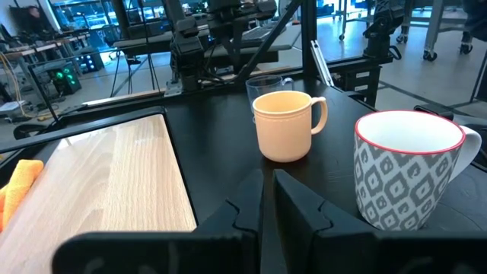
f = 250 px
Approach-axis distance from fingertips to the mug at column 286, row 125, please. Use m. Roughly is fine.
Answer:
0.23 m
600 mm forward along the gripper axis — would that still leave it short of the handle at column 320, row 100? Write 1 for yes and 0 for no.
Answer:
0
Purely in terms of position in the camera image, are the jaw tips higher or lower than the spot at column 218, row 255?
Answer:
Higher
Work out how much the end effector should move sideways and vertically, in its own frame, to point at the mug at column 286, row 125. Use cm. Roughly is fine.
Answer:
5 cm to the right; 4 cm down
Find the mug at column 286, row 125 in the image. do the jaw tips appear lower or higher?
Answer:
Lower
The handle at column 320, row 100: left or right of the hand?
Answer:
Right
